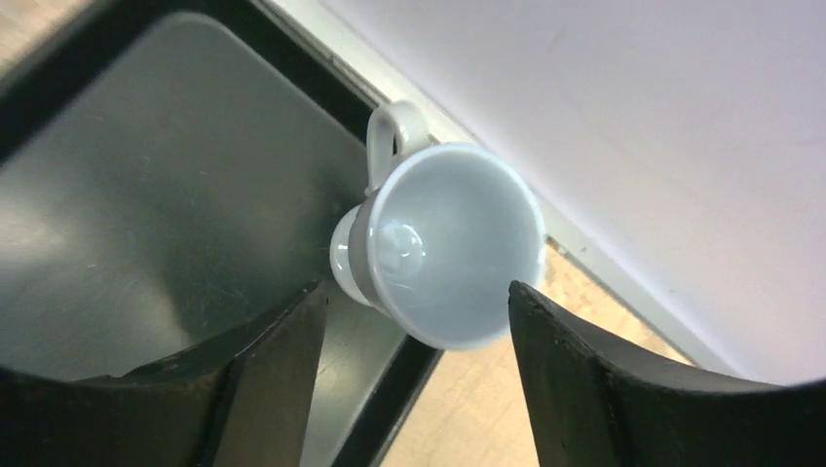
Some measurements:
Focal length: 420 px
Left or right: which way must the jaws travel to line up with the white mug near (443, 243)?
Right.

Lateral offset direction of the black tray near (145, 195) relative to the TCP: left or right?
Left.

how far in front of the tool tip is the black tray near (145, 195), along the approach
Around 7.5 centimeters.

if the hand moves 4 centimeters straight ahead, does it still fall short of the white mug near (443, 243)
Yes.

